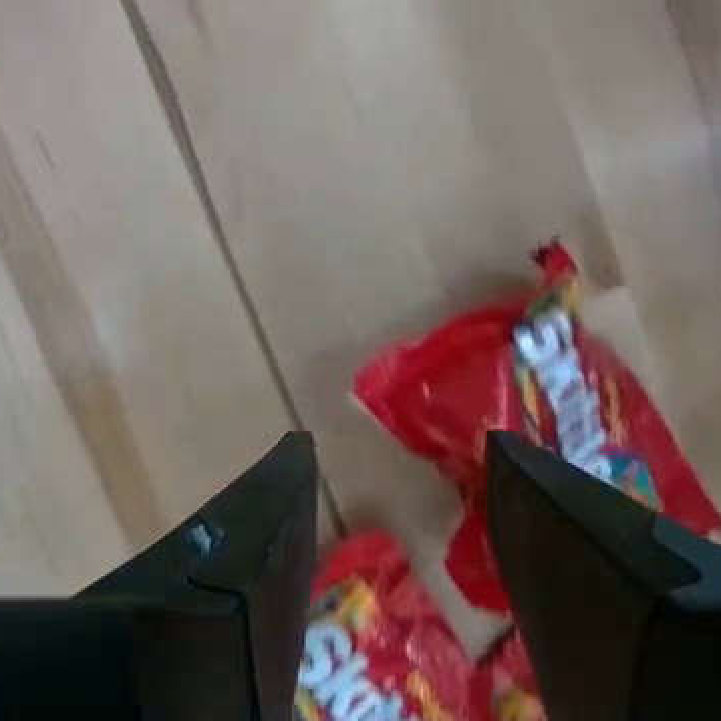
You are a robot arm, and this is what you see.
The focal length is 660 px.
**Figure out whether the shiny red candy packet at pixel 508,369 lies left or right of the hand.**
Right

**How far is it, along the gripper's heading, from the fingertips to the shiny red candy packet at pixel 508,369? Give it in centimetres. No need to be exact.**
3 cm

